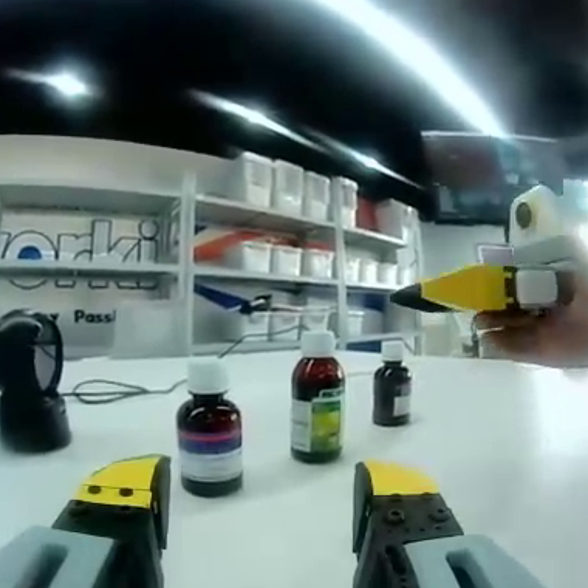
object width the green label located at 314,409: 0.044 m
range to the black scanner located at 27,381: 0.259 m
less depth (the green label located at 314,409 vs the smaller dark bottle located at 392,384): the green label
